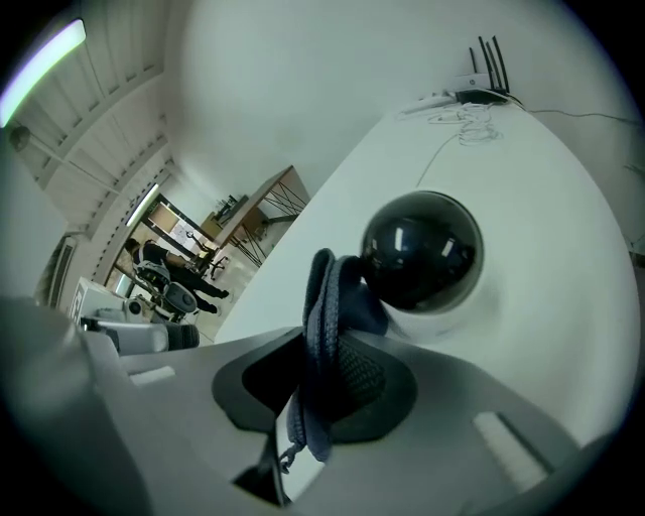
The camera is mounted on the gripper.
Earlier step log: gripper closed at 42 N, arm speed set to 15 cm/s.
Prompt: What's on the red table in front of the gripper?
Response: The table is white, not red; a glossy black rounded object is on it.

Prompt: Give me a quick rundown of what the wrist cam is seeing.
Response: The gripper is over a white table, with a dark textured fabric item between its jaws and a glossy black rounded object just beyond it. A white device with black antennas and some loose white cable sit at the far end of the table. In the background there's a room with a person sitting in a chair, another table and ceiling lights.

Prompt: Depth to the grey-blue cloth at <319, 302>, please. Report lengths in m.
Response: 0.095 m.

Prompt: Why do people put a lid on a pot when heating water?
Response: The lid traps heat and steam, so the water boils faster.

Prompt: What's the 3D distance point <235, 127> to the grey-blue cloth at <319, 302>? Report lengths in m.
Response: 1.900 m.

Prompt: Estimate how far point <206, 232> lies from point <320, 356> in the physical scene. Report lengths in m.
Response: 4.513 m.

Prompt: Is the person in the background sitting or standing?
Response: Sitting in a chair

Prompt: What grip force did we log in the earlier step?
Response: The logged grip force was 42 N.

